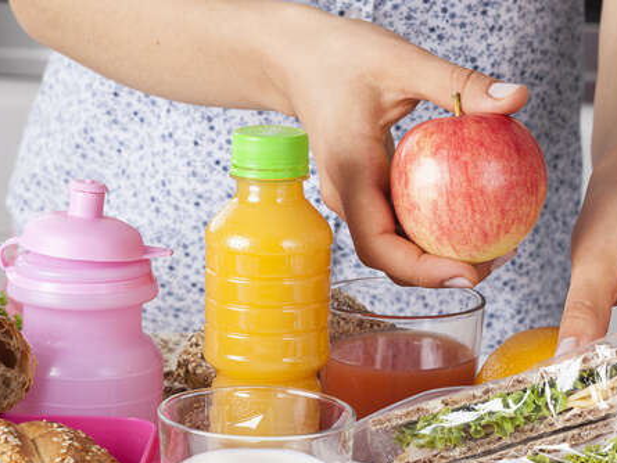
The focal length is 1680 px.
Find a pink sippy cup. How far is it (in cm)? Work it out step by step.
Location: (88, 311)
Edge pixels: (71, 183), (101, 413)
Span in pixels = sqrt((101 - 71)^2 + (413 - 183)^2) = 232 px
Physical span: about 12.6 cm
Distance from the camera = focal length * physical span / span in pixels = 1680 * 12.6 / 232 = 91.2 cm
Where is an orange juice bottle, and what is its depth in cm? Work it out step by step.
Location: (268, 268)
Edge pixels: (265, 384), (271, 126)
Span in pixels = sqrt((271 - 265)^2 + (384 - 126)^2) = 258 px
Physical span: about 13.8 cm
Distance from the camera = focal length * physical span / span in pixels = 1680 * 13.8 / 258 = 89.9 cm
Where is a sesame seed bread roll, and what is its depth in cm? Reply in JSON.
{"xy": [17, 458], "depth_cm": 80.6}
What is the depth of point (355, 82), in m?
0.95
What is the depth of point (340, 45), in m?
0.96
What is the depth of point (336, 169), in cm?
95.5
